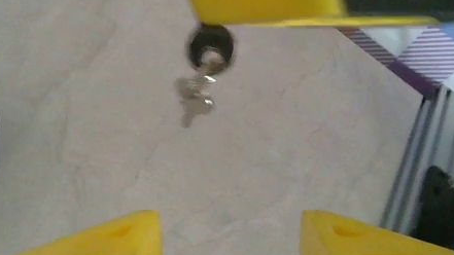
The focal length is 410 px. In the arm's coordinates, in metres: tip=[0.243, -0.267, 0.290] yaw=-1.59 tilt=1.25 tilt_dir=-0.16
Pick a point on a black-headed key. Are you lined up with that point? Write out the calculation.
Black-headed key: at (212, 45)
Where the gripper would land if lowered vertically: below the picture
Error right in the picture ≈ -0.011 m
Error up in the picture ≈ 0.043 m
Picture right, in the arm's axes = (cos(yaw), sin(yaw)) = (cos(-1.59), sin(-1.59)) = (-0.019, -1.000)
Picture up, in the arm's axes = (-sin(yaw), cos(yaw)) = (1.000, -0.019)
Move = error right × picture right + error up × picture up = -0.011 × (-0.019, -1.000) + 0.043 × (1.000, -0.019) = (0.043, 0.010) m
Goal = tip + move = (0.243, -0.267) + (0.043, 0.010) = (0.286, -0.257) m
Length of the move = √(0.043² + 0.010²) = 0.044 m
Lined up (within 0.02 m)? 0.044 ≥ 0.02, so no
